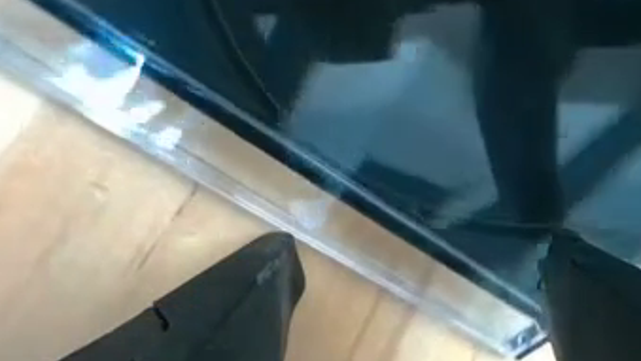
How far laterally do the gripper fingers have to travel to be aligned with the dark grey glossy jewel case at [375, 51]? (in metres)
0.007 left

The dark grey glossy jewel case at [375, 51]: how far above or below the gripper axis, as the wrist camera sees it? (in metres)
0.033 up

